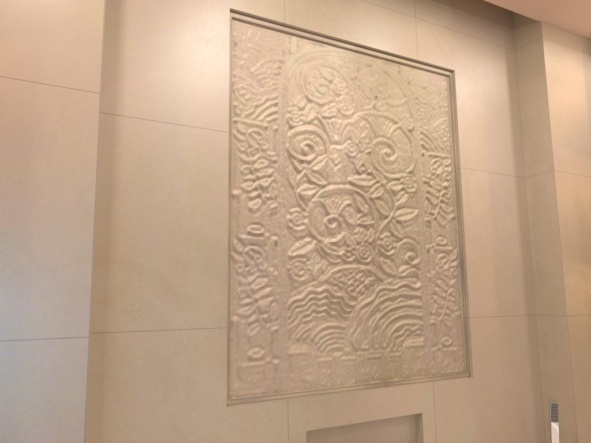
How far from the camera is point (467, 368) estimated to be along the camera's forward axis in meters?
2.10

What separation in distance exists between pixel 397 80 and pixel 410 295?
0.89m

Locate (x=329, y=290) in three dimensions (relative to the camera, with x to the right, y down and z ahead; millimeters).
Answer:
(124, 248, 1843)

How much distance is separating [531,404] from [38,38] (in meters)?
2.31

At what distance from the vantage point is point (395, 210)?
2.04 metres

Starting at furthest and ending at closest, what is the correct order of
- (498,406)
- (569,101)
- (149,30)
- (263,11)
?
(569,101), (498,406), (263,11), (149,30)

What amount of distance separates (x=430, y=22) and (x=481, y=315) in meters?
1.29

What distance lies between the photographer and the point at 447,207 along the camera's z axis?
218cm

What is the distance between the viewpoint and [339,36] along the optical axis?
6.53ft

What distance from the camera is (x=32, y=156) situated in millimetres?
1271

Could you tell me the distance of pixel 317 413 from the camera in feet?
5.67

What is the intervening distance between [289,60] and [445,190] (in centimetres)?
87

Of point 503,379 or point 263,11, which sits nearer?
point 263,11

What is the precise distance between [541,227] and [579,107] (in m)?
0.64

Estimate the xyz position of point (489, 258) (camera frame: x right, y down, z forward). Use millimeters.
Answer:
(847, 160, 2232)

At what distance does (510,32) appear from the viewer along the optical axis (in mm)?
2518

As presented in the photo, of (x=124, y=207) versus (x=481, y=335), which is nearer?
(x=124, y=207)

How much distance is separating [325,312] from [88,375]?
0.80 m

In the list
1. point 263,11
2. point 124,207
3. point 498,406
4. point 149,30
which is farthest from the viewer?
point 498,406

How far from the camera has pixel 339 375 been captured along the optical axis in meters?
1.82

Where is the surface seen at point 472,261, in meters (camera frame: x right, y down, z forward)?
(0.76, 0.17, 2.18)

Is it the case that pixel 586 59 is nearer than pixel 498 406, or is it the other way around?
pixel 498 406

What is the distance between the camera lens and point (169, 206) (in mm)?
1575
